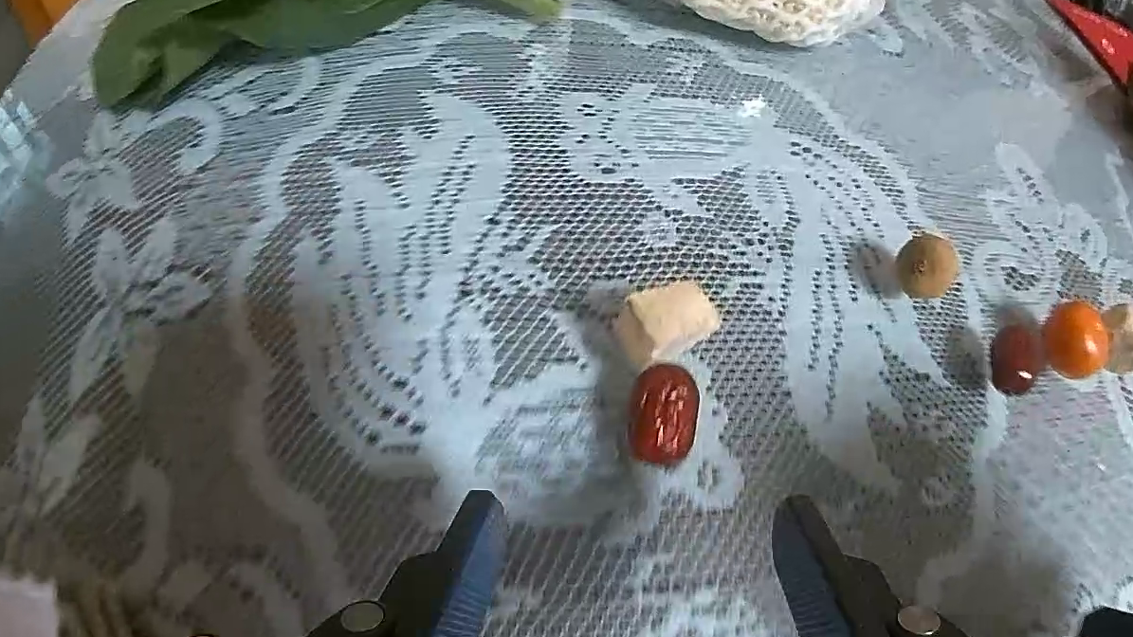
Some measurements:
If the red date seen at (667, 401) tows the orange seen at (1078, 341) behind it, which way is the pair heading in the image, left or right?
Left
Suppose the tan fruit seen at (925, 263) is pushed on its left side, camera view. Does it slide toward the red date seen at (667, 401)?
No
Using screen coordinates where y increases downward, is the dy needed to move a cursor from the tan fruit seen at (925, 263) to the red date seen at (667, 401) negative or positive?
Positive
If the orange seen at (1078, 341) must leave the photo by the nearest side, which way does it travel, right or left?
Right
